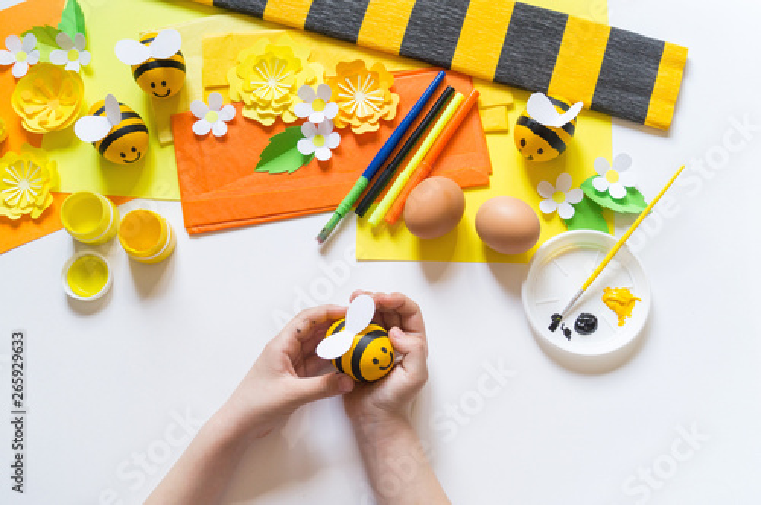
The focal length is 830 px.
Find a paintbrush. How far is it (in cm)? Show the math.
Location: (612, 253)
Opposite edges: (550, 329), (684, 166)
Size in the image = √((684 - 550)² + (329 - 166)²) = 211 px
Physical size ≈ 18.2 cm
Depth = focal length × physical size / size in the image = 830 × 18.2 / 211 = 71.6 cm
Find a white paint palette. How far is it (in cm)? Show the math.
Location: (565, 283)
Opposite edges: (551, 239), (618, 353)
Size in the image = √((618 - 551)² + (353 - 239)²) = 132 px
Physical size ≈ 11.6 cm
Depth = focal length × physical size / size in the image = 830 × 11.6 / 132 = 72.9 cm
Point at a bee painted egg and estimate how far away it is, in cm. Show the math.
Location: (366, 353)
Opposite edges: (327, 329), (390, 370)
Size in the image = √((390 - 327)² + (370 - 329)²) = 75 px
Physical size ≈ 5.8 cm
Depth = focal length × physical size / size in the image = 830 × 5.8 / 75 = 64.2 cm
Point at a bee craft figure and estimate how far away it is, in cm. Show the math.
Location: (114, 131)
Opposite edges: (89, 113), (145, 152)
Size in the image = √((145 - 89)² + (152 - 113)²) = 68 px
Physical size ≈ 6.0 cm
Depth = focal length × physical size / size in the image = 830 × 6.0 / 68 = 73.2 cm
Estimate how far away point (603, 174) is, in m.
0.741
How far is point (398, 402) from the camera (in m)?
0.685
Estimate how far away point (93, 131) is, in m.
0.724
